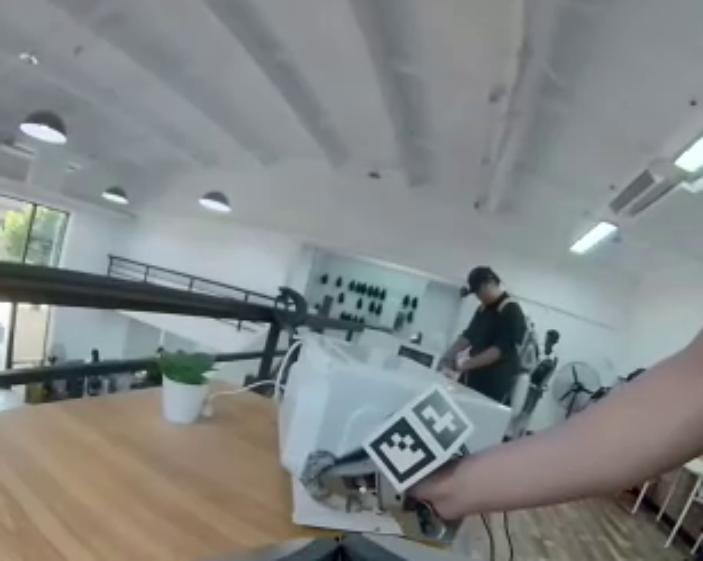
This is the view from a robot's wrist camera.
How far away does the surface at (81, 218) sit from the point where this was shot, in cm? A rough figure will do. 562 cm.
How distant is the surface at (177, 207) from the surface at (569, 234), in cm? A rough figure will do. 673 cm.
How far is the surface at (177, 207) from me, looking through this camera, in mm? 6386 mm.
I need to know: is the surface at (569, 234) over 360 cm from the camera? Yes.
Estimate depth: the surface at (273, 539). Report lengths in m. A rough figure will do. 0.39 m.
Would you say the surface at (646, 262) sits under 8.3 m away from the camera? Yes.
